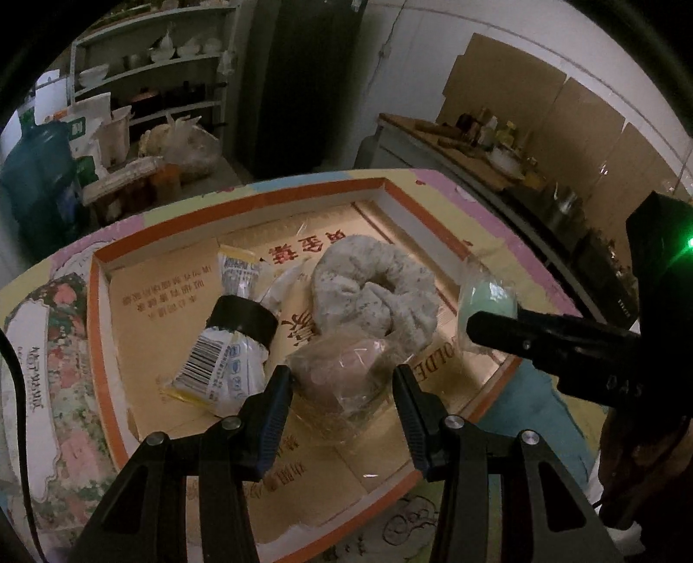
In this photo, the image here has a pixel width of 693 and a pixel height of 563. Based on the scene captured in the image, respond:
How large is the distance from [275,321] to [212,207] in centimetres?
11.2

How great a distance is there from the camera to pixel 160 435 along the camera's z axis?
0.063 metres

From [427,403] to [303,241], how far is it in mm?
172

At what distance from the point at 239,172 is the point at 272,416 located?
6.489 ft

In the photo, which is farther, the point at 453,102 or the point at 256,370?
the point at 453,102

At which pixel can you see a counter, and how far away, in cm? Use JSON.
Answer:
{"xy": [471, 165], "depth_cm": 73.4}

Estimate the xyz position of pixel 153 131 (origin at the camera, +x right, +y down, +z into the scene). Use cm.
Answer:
(-72.6, -65.7, 65.6)

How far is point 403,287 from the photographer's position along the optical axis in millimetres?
186

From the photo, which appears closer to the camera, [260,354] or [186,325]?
[260,354]

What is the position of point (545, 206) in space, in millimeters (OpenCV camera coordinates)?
(737, -351, 717)

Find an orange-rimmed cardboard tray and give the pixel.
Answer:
(101, 347)

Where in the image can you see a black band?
[242, 318]

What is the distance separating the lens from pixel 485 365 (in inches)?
7.45

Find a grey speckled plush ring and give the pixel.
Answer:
(373, 285)

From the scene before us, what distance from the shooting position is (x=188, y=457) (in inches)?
2.40

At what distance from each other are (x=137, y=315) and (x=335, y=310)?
0.139 meters

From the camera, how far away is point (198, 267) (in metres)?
0.178

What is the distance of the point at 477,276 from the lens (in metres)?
0.151

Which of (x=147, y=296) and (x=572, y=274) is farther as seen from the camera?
(x=572, y=274)

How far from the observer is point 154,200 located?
0.599 m

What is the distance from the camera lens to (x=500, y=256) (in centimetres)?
29.8
